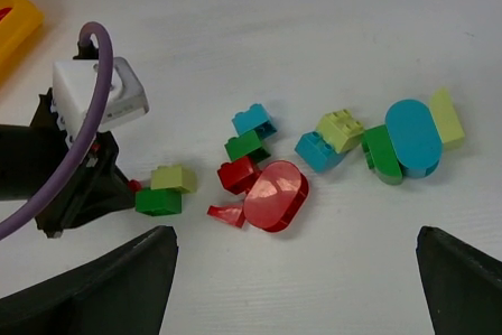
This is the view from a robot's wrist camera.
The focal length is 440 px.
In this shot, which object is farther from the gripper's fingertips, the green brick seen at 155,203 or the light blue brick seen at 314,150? the green brick
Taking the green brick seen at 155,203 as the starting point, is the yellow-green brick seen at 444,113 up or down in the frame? up
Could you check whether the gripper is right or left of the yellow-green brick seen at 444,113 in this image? left
